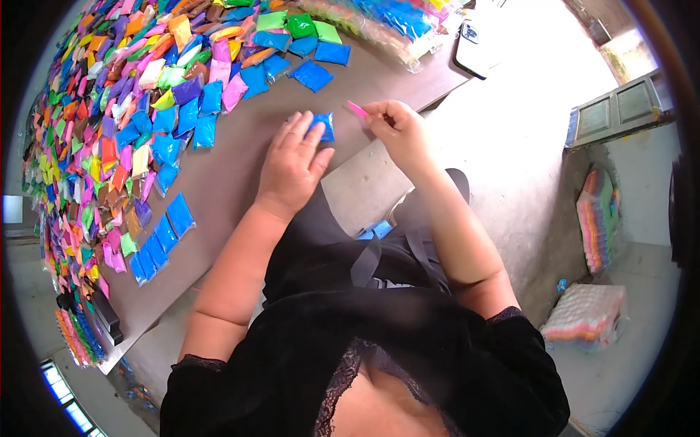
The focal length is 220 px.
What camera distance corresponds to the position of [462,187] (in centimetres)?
52.5

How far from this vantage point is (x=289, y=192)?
0.289 meters

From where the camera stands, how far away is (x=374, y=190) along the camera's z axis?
39.93 inches

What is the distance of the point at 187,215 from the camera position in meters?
0.331

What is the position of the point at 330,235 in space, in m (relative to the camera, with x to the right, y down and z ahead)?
(-0.033, 0.048, 0.444)

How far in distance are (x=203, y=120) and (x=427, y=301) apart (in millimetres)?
471

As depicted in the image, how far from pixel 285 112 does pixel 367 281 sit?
0.984 ft

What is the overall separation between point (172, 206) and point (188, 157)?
0.099 meters

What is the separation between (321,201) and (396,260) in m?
0.253

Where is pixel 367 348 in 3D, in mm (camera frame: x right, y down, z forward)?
(19, 127, 179)

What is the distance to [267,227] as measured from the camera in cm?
29.7

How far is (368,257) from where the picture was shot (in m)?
0.329

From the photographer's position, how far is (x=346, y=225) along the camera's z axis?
3.200 feet

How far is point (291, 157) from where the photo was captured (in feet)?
0.922

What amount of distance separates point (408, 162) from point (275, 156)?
17.8cm

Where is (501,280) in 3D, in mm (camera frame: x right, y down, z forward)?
(225, 100, 258)

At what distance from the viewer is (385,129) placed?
0.939 feet
